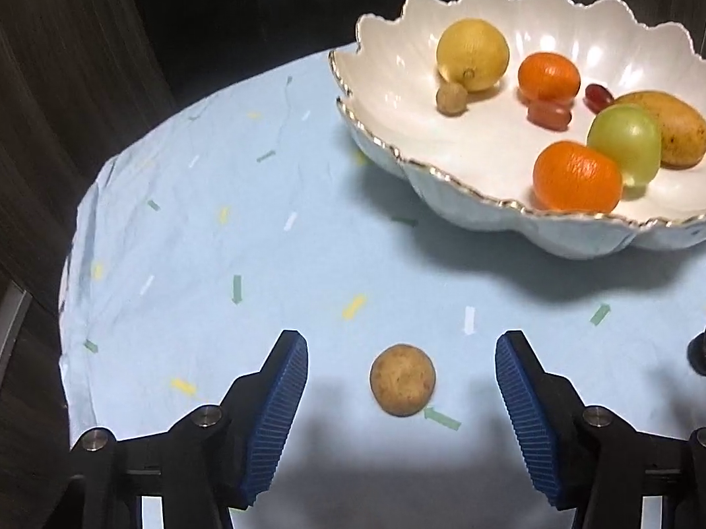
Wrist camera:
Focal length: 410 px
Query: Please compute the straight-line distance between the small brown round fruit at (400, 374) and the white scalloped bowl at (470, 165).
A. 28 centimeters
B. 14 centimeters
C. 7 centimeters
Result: B
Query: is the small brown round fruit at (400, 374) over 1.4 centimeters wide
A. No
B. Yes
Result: B
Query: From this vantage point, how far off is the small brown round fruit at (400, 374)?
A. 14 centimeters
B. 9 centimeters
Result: A
